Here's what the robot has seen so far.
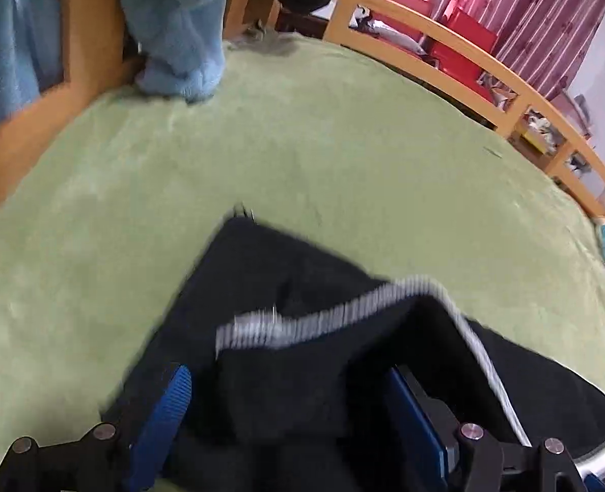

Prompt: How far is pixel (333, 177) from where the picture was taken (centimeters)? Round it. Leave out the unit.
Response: 40

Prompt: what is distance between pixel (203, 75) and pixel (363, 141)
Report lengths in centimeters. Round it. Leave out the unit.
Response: 28

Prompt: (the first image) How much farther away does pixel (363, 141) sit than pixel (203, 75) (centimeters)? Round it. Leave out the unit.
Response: 10

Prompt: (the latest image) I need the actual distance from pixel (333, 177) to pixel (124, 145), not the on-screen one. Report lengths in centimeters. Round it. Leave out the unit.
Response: 26

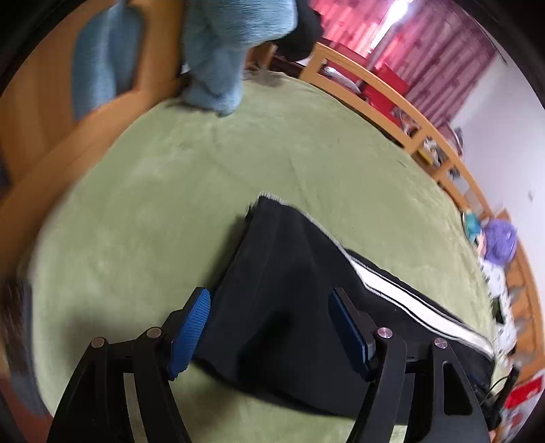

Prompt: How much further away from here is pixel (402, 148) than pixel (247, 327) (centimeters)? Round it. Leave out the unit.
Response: 73

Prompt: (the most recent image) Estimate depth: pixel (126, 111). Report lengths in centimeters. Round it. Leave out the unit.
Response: 24

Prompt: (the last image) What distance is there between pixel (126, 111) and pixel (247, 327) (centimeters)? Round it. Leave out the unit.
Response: 37

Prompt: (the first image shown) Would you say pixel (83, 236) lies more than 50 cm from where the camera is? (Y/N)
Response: N.

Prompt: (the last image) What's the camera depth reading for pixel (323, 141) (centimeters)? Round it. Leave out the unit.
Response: 52

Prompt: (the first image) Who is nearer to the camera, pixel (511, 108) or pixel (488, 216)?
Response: pixel (488, 216)

